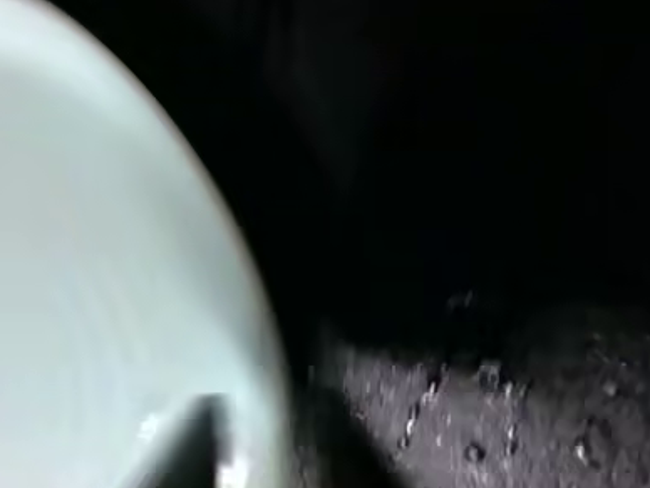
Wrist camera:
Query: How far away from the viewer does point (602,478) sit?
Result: 108 mm.
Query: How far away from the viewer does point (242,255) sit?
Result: 112 mm.
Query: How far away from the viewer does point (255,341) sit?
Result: 114 mm.
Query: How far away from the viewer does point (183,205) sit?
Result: 110 mm.
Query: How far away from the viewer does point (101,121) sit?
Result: 110 mm.
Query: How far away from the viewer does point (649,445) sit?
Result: 105 mm.
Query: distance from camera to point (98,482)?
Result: 121 mm.
